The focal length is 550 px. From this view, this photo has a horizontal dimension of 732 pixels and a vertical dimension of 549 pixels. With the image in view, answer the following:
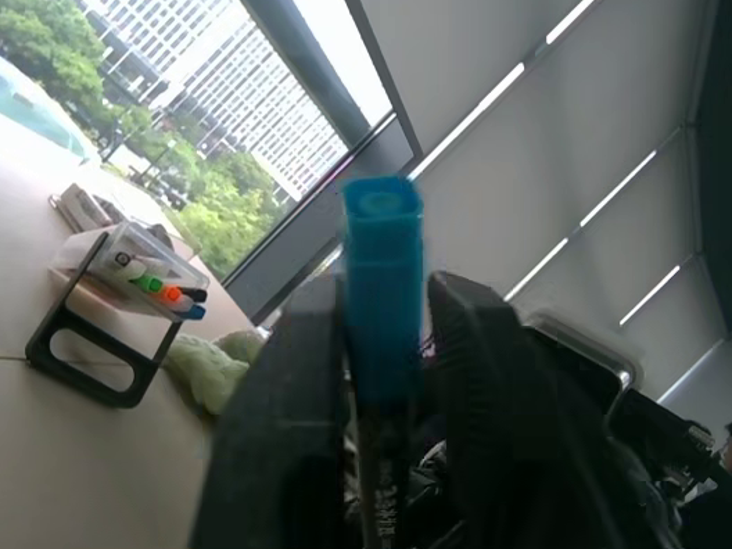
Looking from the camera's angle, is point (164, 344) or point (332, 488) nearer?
point (332, 488)

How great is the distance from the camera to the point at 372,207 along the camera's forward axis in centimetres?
8.7

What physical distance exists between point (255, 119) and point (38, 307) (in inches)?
65.81

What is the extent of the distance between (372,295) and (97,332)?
310 mm

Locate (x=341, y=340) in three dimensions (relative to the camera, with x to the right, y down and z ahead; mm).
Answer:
(-4, 10, 80)

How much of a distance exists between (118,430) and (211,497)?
31.4cm

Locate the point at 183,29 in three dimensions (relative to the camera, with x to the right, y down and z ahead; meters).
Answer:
(-0.561, -0.754, 1.623)

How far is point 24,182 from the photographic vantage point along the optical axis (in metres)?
0.514

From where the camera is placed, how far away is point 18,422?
10.55 inches

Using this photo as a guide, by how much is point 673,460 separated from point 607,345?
0.041 meters

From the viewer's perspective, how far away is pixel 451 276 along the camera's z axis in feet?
0.338

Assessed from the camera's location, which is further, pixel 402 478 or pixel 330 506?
pixel 402 478

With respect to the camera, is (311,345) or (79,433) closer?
(311,345)

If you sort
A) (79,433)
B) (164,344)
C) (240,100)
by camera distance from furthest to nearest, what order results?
(240,100) > (164,344) > (79,433)

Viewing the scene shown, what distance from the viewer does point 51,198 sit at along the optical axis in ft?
1.746

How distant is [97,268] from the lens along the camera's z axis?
34.4cm

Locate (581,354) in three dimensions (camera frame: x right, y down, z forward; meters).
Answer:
(0.072, 0.027, 0.187)

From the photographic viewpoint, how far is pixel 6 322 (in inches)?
12.69

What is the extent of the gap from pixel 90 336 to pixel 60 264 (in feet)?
0.376

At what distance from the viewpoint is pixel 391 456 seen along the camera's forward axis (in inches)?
3.89

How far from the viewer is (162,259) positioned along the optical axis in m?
0.375

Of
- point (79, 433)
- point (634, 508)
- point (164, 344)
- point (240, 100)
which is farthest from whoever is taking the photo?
point (240, 100)

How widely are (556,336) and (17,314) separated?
1.069 feet
